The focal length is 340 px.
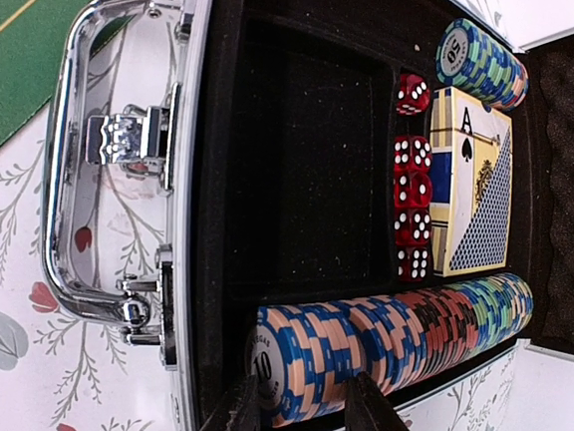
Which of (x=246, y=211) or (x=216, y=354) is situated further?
(x=246, y=211)

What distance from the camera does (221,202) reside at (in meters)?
0.085

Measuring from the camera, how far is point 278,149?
125 mm

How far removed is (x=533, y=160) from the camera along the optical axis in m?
0.167

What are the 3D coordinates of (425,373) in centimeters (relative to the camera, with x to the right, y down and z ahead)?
(5.3, 6.1, 11.3)

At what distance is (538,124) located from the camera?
6.71 inches

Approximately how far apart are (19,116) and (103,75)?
1.28 inches

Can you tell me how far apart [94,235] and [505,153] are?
0.665 feet

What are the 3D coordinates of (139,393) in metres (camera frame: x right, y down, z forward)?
(-0.055, 0.065, 0.105)

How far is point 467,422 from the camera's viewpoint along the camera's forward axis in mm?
208

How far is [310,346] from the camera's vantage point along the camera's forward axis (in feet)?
0.302

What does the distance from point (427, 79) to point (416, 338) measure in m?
0.116

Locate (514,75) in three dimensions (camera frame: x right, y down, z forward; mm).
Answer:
(129, -80, 151)

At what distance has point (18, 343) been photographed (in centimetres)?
8.5

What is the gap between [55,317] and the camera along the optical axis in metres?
0.092

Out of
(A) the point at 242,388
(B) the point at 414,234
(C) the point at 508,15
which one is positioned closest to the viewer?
(A) the point at 242,388

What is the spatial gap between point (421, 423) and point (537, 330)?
0.096 metres

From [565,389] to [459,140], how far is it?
0.247 m

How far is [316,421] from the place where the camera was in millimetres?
103

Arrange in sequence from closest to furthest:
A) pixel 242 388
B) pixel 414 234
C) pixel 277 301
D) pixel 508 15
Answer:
pixel 242 388 < pixel 277 301 < pixel 414 234 < pixel 508 15

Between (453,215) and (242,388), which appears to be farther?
(453,215)

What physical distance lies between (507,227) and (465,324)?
3.16 inches

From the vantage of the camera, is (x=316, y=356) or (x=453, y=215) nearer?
(x=316, y=356)
